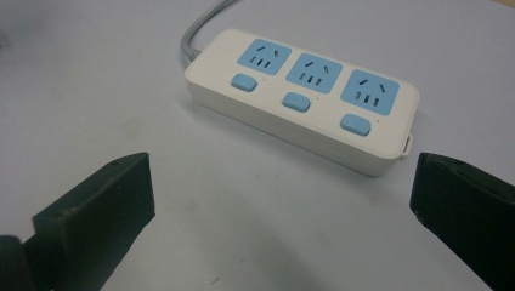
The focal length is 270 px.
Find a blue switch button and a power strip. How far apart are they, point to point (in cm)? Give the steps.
Blue switch button: pixel (355, 124), depth ≈ 16.9 cm
Power strip: pixel (333, 106), depth ≈ 18.0 cm
Difference in the image plane ≈ 1.7 cm
Depth difference = 18.0 - 16.9 = 1.1 cm
Total distance = √(difference in the image plane² + depth difference²) = √(1.7² + 1.1²) = 2.0 cm
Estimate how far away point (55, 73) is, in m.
0.254
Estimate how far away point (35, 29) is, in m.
0.294
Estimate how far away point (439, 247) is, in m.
0.157
